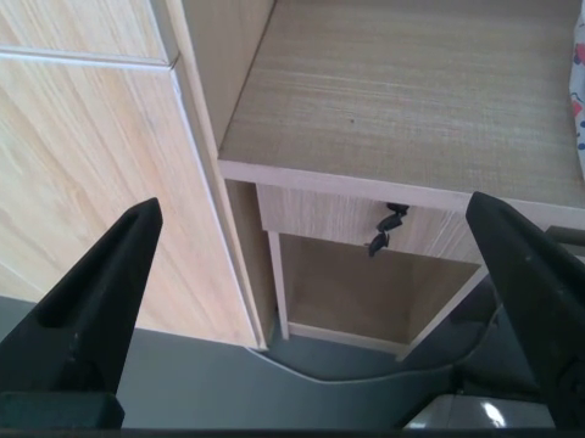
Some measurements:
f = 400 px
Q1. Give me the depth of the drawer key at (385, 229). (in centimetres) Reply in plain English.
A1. The depth is 37.6 cm.

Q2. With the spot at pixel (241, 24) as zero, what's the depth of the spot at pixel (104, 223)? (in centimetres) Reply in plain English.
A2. Depth difference is 9.4 cm.

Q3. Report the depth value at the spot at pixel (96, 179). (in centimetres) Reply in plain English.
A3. Around 37.8 cm.

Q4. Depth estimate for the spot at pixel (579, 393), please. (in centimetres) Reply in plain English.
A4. Approximately 8.2 cm.

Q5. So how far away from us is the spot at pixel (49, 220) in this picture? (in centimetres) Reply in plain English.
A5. 47.2 cm.

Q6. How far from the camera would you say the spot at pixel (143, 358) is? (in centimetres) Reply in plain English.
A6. About 90.1 cm from the camera.

